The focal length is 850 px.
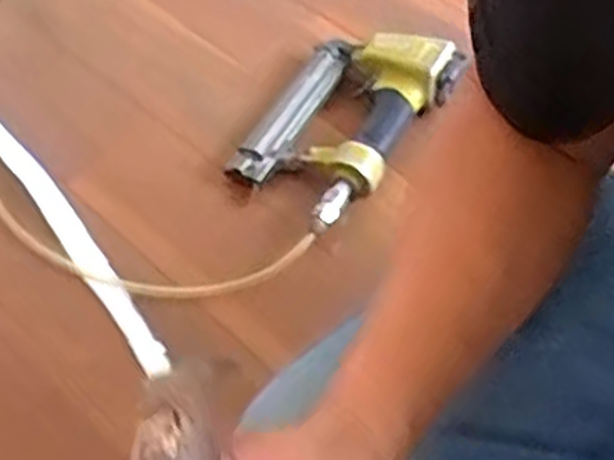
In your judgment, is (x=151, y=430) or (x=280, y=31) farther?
(x=280, y=31)

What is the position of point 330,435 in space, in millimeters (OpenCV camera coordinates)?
(10, 89, 368)

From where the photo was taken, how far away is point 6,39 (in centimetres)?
112.9

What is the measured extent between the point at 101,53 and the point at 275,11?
1.318ft

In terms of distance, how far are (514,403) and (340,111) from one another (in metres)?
0.495

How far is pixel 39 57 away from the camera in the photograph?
3.900ft

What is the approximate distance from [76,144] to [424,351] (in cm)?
95.4

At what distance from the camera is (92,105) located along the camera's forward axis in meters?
1.284

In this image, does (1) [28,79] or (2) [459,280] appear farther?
(1) [28,79]

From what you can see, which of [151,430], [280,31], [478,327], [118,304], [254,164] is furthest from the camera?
[280,31]

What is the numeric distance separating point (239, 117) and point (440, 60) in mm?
664

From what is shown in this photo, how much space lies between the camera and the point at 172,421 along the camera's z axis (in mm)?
294

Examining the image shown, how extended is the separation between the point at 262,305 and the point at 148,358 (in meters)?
0.219

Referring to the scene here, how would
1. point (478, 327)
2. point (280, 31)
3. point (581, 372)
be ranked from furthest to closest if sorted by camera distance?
point (280, 31) > point (581, 372) > point (478, 327)

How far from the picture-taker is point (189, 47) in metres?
1.438

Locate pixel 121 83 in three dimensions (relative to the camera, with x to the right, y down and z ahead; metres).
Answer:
(-0.284, -0.224, 1.322)

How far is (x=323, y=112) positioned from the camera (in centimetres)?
92.3

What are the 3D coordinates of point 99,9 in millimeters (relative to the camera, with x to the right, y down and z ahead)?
(-310, -330, 1292)

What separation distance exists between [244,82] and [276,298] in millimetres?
658

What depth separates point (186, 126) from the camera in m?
1.418

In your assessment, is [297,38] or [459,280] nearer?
[459,280]

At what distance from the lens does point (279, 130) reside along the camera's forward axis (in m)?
0.901

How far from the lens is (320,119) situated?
0.919 meters
